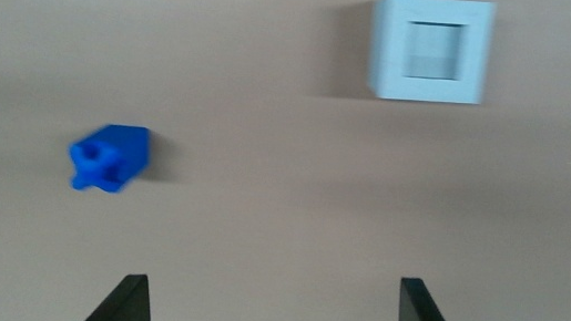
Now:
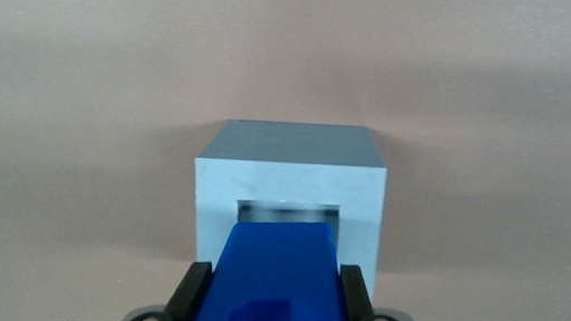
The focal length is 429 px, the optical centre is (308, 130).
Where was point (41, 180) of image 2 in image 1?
[253, 41]
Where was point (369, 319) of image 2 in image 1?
on the gripper
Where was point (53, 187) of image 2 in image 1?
[261, 45]
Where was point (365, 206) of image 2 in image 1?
[481, 26]
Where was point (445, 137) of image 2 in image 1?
[510, 12]
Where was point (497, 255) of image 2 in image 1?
[540, 93]
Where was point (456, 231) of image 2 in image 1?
[514, 76]
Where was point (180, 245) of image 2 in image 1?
[339, 86]
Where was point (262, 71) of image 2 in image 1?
out of view
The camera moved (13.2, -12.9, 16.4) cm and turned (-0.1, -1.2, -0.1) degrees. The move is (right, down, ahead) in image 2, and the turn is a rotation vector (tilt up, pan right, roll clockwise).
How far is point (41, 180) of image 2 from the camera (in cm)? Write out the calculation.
Match in image 1: (253, 41)
Lens distortion: small
Without the rotation = (253, 41) rotated by (0.1, 1.2, 0.1) degrees = (262, 40)
Parallax in x = 262 - 41 = 221 px
Pixels from centre = 262 - 308 = -46 px
Depth = (focal length * move right - pixels from centre * move ahead) / parallax = (429 * 13.2 - (-46) * 16.4) / 221 = (5662.8 - (-754.4)) / 221 = 6417.2 / 221 = 29.0 cm
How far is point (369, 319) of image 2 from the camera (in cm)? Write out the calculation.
Match in image 1: it moves with the camera, so can't triangulate
Depth by eye: about 10.7 cm
